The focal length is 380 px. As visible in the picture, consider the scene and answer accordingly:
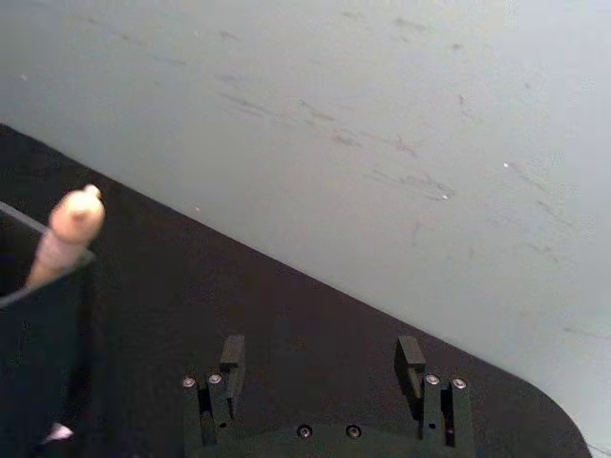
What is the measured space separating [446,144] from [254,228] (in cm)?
23.7

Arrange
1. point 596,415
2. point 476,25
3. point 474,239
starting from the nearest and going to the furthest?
point 476,25, point 474,239, point 596,415

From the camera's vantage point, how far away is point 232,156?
1.443ft

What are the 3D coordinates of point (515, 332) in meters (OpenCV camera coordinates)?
(0.234, 0.114, 0.413)

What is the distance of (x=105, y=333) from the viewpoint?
295mm

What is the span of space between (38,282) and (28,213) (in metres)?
0.281

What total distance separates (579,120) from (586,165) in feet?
0.136

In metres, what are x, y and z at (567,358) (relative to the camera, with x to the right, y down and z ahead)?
(0.287, 0.141, 0.405)

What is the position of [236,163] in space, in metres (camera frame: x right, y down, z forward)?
(-0.079, -0.077, 0.441)

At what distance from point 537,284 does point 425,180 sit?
16.0 centimetres

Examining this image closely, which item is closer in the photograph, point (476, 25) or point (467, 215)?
point (476, 25)

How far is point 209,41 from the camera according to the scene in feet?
1.319

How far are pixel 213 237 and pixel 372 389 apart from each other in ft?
0.800

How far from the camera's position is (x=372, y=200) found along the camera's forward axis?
409mm

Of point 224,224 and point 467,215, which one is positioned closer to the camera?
point 467,215

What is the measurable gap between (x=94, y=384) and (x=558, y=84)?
1.448 ft

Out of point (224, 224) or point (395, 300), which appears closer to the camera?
point (395, 300)

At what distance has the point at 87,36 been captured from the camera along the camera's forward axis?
44.3 centimetres

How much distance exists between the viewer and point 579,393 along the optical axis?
41.6 cm

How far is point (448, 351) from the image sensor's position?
40.0 cm

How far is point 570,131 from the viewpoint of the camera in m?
0.334

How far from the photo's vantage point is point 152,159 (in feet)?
1.554

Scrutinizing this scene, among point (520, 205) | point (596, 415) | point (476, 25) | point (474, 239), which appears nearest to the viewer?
point (476, 25)
